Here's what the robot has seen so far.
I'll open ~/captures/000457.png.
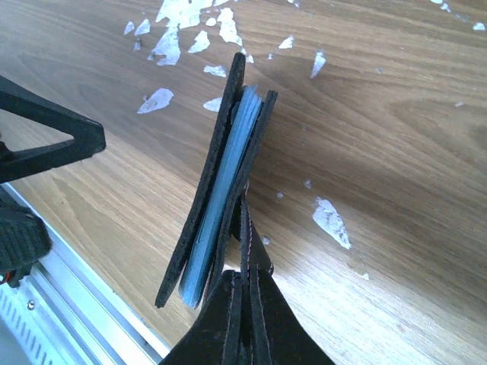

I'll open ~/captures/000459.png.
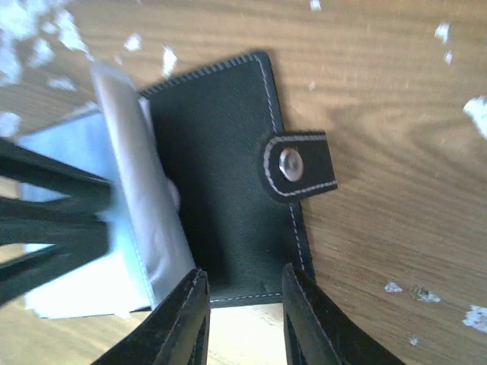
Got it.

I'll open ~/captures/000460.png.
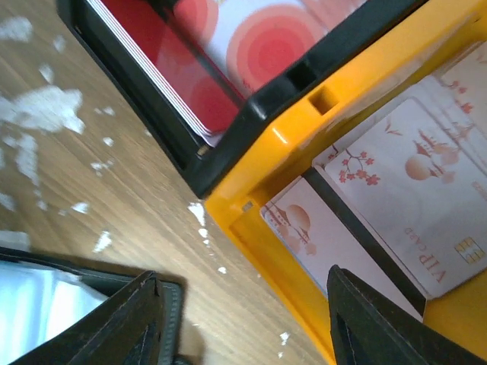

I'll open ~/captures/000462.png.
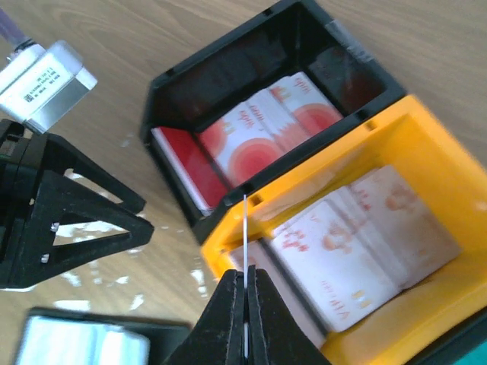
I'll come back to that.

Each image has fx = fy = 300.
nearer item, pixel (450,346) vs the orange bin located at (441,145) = pixel (450,346)
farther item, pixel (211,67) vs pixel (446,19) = pixel (446,19)
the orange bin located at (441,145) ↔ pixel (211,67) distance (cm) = 17.4
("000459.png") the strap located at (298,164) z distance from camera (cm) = 9.5
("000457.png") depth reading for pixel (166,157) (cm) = 21.6
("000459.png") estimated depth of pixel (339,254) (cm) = 11.9
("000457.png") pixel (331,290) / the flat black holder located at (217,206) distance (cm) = 8.6
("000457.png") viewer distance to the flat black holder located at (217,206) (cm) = 11.4
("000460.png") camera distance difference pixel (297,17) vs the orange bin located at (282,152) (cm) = 6.9
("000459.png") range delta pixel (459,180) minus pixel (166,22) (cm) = -4.0
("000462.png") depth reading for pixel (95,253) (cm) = 18.6
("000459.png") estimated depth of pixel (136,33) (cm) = 15.1
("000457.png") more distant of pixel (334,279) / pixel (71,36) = pixel (71,36)
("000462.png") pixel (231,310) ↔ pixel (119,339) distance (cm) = 22.5
